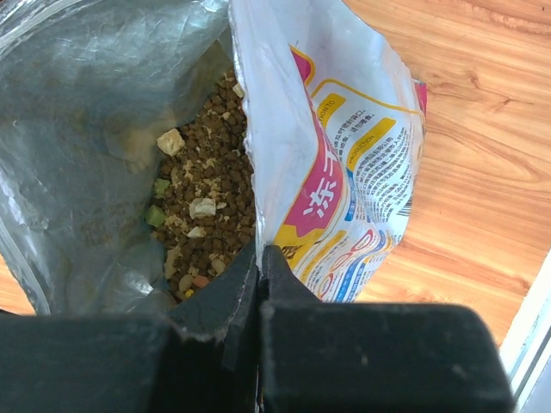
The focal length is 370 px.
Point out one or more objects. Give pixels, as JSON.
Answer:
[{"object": "pet food", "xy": [209, 197]}, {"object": "open white printed bag", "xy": [331, 155]}]

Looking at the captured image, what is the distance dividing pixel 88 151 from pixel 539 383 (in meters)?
0.578

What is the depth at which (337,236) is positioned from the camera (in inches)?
6.82

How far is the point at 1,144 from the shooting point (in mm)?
157

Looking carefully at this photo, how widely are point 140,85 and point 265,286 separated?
0.159 meters

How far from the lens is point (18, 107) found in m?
0.162

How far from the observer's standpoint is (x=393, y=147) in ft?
0.647

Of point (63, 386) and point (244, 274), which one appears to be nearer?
point (63, 386)

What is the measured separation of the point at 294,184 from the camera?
0.427ft

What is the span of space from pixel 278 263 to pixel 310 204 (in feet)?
0.117

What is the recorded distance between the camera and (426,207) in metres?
0.397

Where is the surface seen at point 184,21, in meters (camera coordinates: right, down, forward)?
(-0.042, -0.086, 0.172)

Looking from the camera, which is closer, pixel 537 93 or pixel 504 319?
pixel 537 93

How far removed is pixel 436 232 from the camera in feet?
1.317

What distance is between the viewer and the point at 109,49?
17.2cm

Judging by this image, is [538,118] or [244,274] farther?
[538,118]

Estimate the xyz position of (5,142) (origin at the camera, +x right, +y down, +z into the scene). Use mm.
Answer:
(-117, -28, 159)

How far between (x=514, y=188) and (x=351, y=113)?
0.966ft
